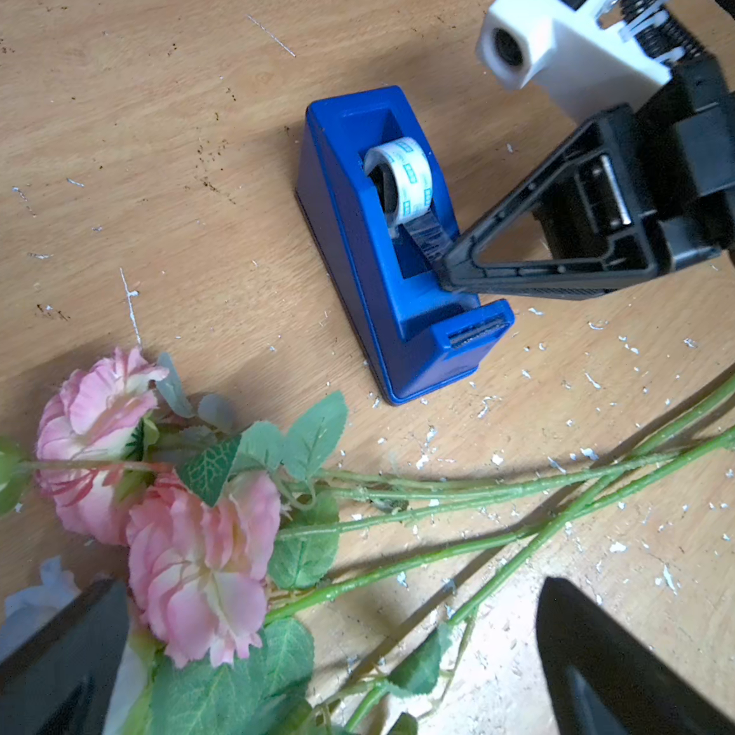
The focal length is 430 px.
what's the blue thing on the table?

A tape dispenser

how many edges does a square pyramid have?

Eight

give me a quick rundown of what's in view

A blue tape dispenser with a whitish roll sits on a wooden surface, with a black and white robot gripper reaching in from the right. Pink flowers with green leaves and long stems lie across the lower part. Small pale scraps are scattered over the wood, and dark blurry gripper fingers show at the bottom corners.

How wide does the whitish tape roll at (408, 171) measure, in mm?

26 mm

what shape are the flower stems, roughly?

Long and thin

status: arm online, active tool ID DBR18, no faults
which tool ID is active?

DBR18

